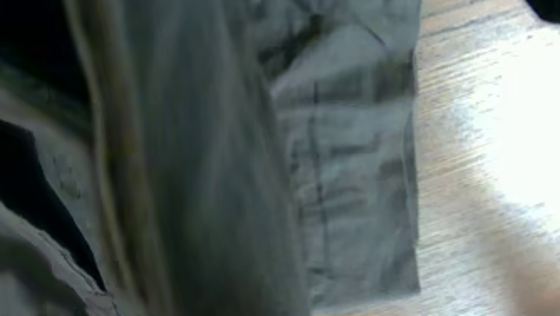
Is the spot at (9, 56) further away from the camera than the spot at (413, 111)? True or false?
false

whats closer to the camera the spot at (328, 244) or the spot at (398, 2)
The spot at (398, 2) is nearer.

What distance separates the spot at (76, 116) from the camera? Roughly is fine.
Depth: 21 cm.

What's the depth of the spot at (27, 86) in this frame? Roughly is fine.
The spot at (27, 86) sits about 21 cm away.

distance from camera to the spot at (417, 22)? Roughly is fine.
Its depth is about 23 cm.

